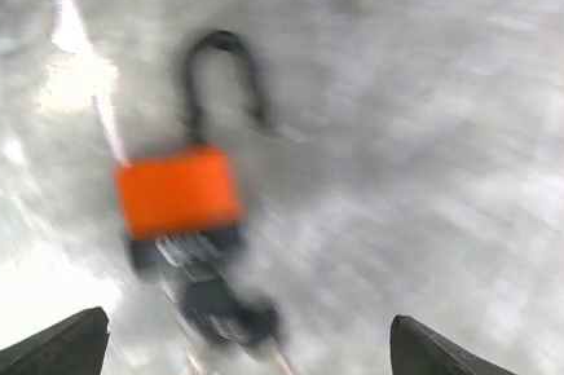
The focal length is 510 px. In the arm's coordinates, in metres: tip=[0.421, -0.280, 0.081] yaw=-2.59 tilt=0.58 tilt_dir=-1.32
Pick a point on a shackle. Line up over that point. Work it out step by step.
Shackle: at (215, 40)
Where the gripper would land: (228, 266)
Offset right in the picture ≈ -0.002 m
Offset up in the picture ≈ 0.083 m
Picture right, in the arm's axes = (cos(yaw), sin(yaw)) = (cos(-2.59), sin(-2.59)) = (-0.852, -0.524)
Picture up, in the arm's axes = (-sin(yaw), cos(yaw)) = (0.524, -0.852)
Move = offset right × picture right + offset up × picture up = -0.002 × (-0.852, -0.524) + 0.083 × (0.524, -0.852) = (0.045, -0.070) m
Target = tip + move = (0.421, -0.280) + (0.045, -0.070) = (0.466, -0.350) m
Distance to move = √(0.045² + (-0.070)²) = 0.083 m
Already lined up (within 0.02 m)? 0.083 ≥ 0.02, so no
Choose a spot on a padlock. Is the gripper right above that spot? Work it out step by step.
Padlock: at (181, 206)
Where the gripper would land: (228, 266)
Offset right in the picture ≈ -0.017 m
Offset up in the picture ≈ 0.024 m
Picture right, in the arm's axes = (cos(yaw), sin(yaw)) = (cos(-2.59), sin(-2.59)) = (-0.852, -0.524)
Picture up, in the arm's axes = (-sin(yaw), cos(yaw)) = (0.524, -0.852)
Move = offset right × picture right + offset up × picture up = -0.017 × (-0.852, -0.524) + 0.024 × (0.524, -0.852) = (0.027, -0.012) m
Target = tip + move = (0.421, -0.280) + (0.027, -0.012) = (0.448, -0.292) m
Distance to move = √(0.027² + (-0.012)²) = 0.030 m
Lined up (within 0.02 m)? 0.030 ≥ 0.02, so no
